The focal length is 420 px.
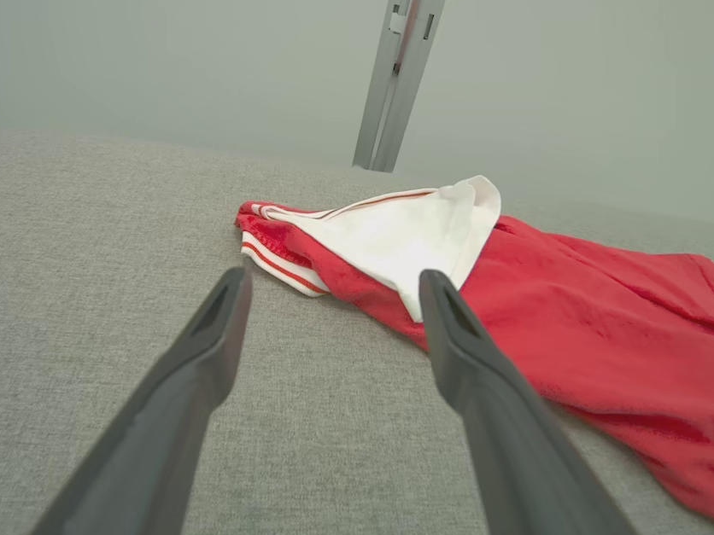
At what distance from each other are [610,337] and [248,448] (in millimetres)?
217

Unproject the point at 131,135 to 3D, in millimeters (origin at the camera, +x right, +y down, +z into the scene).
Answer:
(-377, -223, 664)

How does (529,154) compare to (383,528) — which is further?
(529,154)

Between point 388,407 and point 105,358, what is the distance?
0.450 ft

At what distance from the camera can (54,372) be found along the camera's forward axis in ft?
0.579

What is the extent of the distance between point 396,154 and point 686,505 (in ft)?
2.086

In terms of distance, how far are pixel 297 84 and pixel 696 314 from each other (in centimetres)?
58.4

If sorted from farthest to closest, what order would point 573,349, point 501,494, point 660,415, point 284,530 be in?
point 573,349, point 660,415, point 284,530, point 501,494

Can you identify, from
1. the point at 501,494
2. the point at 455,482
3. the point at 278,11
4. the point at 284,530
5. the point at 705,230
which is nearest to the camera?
the point at 501,494

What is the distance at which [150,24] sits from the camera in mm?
572

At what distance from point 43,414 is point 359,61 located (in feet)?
2.094

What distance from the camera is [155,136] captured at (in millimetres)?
671

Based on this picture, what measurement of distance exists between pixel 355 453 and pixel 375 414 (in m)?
0.022

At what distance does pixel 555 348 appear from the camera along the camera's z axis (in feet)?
0.790

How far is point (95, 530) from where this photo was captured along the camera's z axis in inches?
2.02

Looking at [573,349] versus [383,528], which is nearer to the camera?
[383,528]

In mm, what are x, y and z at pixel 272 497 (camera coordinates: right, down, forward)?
(-33, 91, 163)

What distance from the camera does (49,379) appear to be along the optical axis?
17.3 centimetres

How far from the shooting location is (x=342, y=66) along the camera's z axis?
653 mm

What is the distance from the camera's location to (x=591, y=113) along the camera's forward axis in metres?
0.752

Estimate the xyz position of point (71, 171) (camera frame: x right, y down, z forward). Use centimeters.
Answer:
(-22.6, -7.7, 30.9)

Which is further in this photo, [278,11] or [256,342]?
[278,11]

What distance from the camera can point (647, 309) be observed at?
0.296 m
